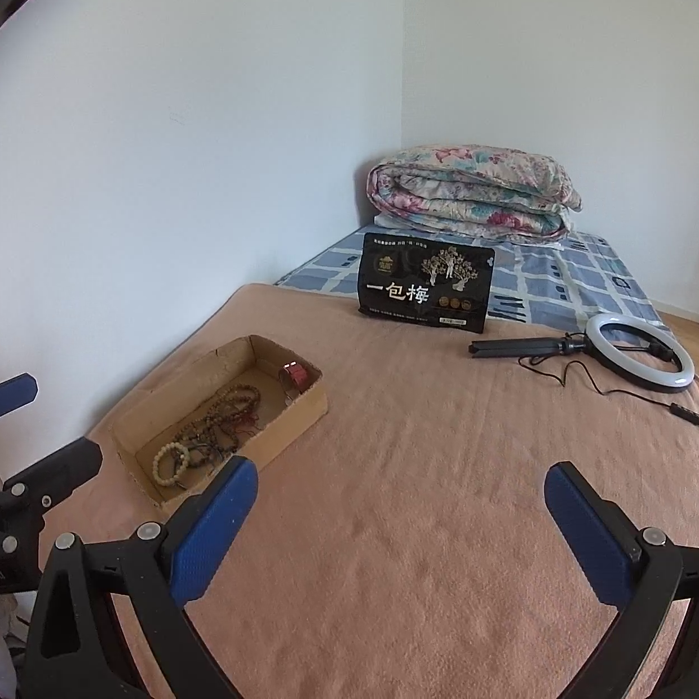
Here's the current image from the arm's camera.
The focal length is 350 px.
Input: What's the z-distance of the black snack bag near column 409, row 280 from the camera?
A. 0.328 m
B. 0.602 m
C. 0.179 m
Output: B. 0.602 m
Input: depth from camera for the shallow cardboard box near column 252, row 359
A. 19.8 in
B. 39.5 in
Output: A. 19.8 in
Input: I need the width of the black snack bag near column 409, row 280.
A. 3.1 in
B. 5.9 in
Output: B. 5.9 in
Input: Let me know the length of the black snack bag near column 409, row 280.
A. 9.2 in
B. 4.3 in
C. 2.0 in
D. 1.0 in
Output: A. 9.2 in
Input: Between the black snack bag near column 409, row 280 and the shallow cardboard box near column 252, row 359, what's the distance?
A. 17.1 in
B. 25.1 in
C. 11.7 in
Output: C. 11.7 in
